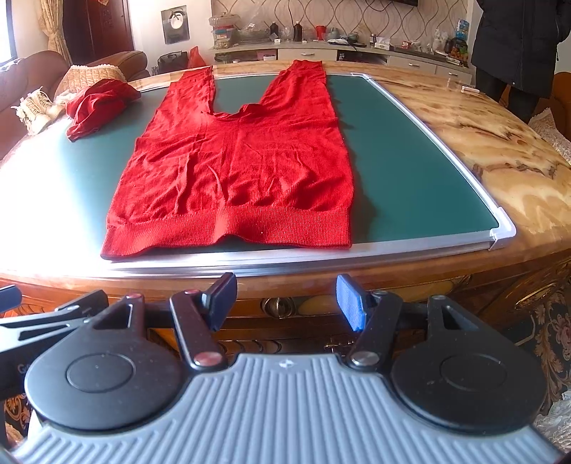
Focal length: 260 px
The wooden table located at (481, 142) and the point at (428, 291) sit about 38 centimeters from each other.
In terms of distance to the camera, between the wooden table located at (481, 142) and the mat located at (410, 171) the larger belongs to the wooden table.
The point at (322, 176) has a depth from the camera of 29 centimeters.
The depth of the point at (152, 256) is 21 centimeters.
